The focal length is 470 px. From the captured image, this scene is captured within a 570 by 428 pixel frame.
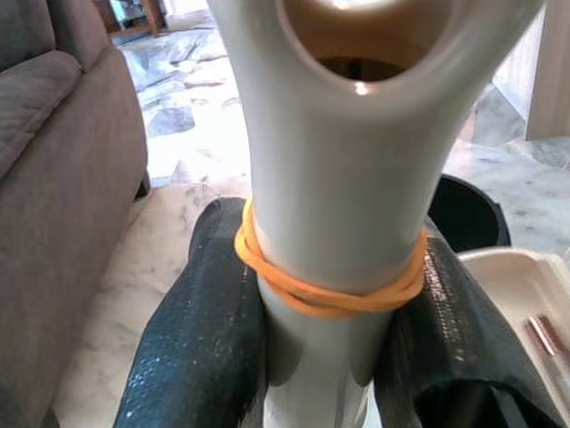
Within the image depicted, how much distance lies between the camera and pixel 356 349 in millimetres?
69

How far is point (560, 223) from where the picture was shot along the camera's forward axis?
1.031 meters

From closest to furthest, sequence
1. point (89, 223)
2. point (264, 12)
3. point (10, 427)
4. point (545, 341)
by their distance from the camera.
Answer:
point (264, 12) → point (545, 341) → point (10, 427) → point (89, 223)

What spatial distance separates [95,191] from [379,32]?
1027 mm

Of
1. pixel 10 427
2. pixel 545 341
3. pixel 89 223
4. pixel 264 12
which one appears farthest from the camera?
pixel 89 223

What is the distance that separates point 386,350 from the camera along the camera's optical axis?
73mm

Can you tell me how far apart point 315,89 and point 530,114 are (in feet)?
4.415

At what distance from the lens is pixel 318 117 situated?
6.2 centimetres

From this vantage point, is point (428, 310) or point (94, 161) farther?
point (94, 161)

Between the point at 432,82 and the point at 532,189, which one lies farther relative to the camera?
the point at 532,189

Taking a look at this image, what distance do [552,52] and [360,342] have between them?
4.216 ft

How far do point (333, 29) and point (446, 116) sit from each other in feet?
0.070

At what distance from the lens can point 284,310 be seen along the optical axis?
0.065 m

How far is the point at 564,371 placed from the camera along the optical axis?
18.33 inches

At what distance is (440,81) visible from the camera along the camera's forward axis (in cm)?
6.4

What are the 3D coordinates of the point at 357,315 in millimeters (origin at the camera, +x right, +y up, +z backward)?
(10, -13, -63)

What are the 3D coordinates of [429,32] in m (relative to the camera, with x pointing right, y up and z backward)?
(0.021, 0.027, -0.068)

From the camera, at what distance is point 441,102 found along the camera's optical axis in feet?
0.215

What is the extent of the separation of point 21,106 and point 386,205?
92.7cm

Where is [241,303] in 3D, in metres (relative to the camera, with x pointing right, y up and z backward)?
(-0.006, -0.013, -0.067)

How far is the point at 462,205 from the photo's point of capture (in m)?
0.815
